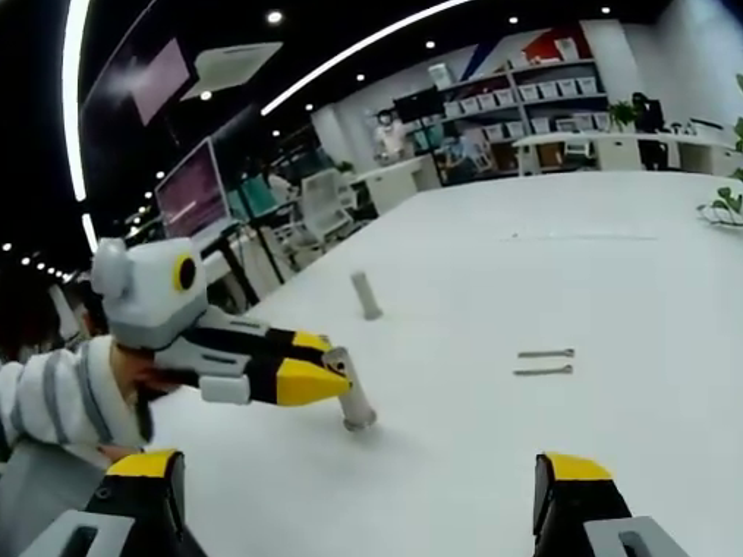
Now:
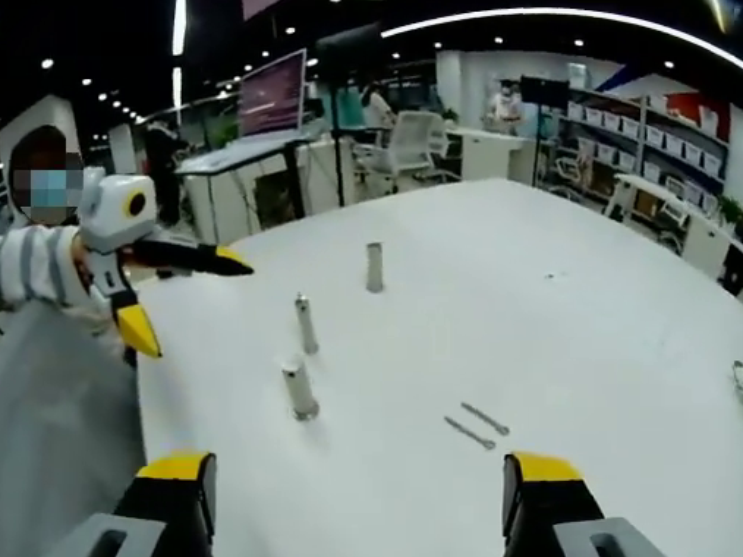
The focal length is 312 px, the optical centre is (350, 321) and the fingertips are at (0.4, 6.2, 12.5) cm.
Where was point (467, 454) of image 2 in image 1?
[545, 390]
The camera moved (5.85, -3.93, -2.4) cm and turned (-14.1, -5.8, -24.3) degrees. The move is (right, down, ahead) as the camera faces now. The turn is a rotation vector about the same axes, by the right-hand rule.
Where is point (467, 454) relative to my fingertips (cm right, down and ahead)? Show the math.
Same point in image 1: (545, 390)
Lens distortion: too large to triangulate
Depth by eye ≈ 22.5 cm
Right of the camera ≈ 9.5 cm
Down from the camera ≈ 10.9 cm
Offset = (right, down, depth) − fingertips = (9.5, 10.9, 22.5) − (0.4, 6.2, 12.5) = (9.1, 4.7, 10.0) cm
Is that point where the fingertips would close? no
